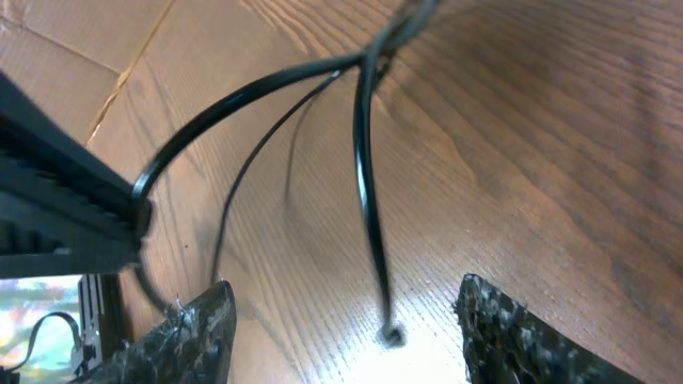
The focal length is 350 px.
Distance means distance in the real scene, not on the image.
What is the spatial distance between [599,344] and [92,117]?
87.5 centimetres

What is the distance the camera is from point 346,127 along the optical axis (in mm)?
292

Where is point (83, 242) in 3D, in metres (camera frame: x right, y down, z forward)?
(-0.065, 0.013, 0.088)

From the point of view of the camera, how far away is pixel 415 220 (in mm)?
230

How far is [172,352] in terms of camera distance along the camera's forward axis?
2.63 inches

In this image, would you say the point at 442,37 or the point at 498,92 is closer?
the point at 498,92

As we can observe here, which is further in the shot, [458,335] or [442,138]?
[442,138]

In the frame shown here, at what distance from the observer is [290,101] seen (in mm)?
348

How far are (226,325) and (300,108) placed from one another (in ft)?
0.88

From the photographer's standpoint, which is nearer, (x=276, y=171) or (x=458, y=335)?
(x=458, y=335)

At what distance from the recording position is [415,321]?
0.691 feet

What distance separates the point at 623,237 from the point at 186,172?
1.416ft

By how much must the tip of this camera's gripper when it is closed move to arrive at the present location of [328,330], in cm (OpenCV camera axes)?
(-0.7, 6.5, 15.1)

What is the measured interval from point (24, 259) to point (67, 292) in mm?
1086

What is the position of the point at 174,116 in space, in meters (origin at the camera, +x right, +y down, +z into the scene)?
(-0.240, -0.108, 0.506)

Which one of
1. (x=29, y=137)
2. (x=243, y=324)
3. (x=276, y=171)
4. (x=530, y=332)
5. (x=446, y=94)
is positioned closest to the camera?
(x=530, y=332)

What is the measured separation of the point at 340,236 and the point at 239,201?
138 millimetres

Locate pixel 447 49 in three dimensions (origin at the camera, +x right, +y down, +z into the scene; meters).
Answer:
(0.081, -0.104, 0.254)

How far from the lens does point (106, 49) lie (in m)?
0.66

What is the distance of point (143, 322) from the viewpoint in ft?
1.31

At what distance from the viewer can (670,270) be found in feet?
0.49

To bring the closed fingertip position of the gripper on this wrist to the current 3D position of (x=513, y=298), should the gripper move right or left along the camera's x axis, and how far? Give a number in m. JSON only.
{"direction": "right", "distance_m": 0.094}

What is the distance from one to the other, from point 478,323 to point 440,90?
195 mm

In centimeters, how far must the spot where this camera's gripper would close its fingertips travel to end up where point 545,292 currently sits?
13.4

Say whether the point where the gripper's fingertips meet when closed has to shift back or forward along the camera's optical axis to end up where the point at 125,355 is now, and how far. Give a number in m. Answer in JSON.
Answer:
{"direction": "back", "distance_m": 0.034}

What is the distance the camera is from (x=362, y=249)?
248 millimetres

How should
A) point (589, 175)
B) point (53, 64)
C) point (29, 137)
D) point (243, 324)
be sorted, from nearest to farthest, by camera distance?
point (29, 137) → point (589, 175) → point (243, 324) → point (53, 64)
